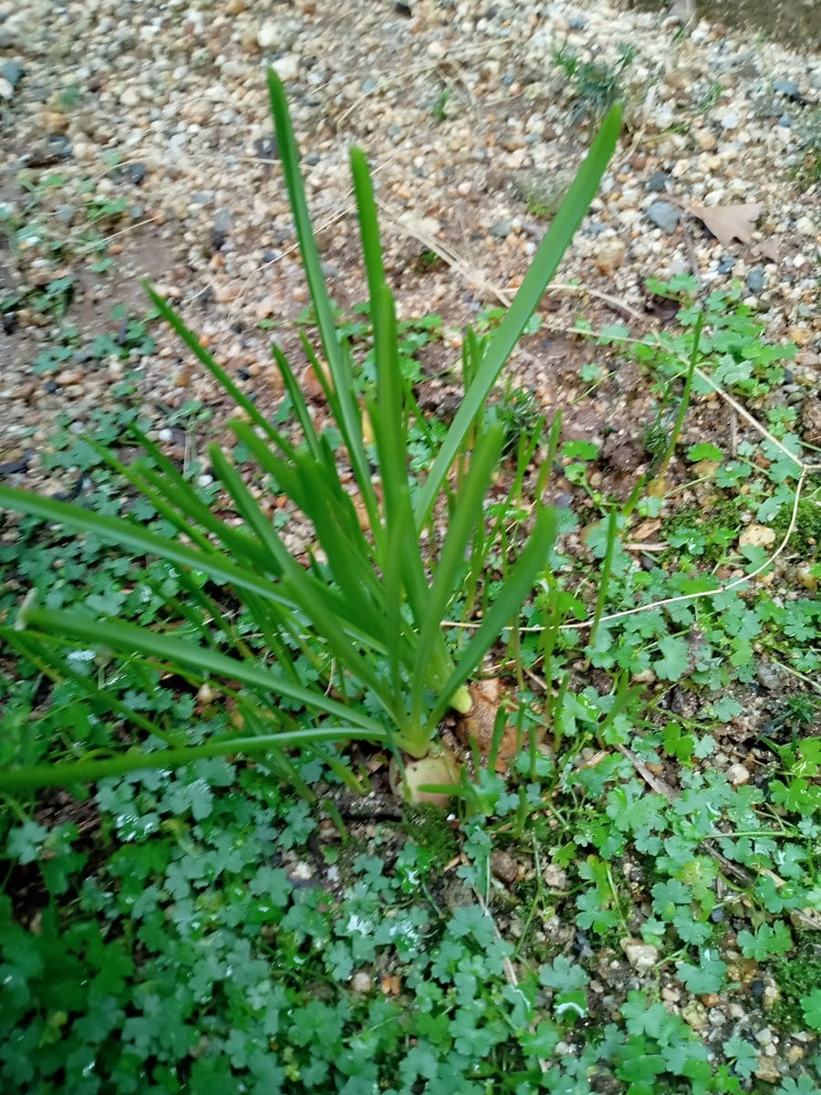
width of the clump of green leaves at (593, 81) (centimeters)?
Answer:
Something like 6.0 cm.
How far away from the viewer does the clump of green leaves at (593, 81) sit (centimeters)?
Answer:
76.0 cm or so.
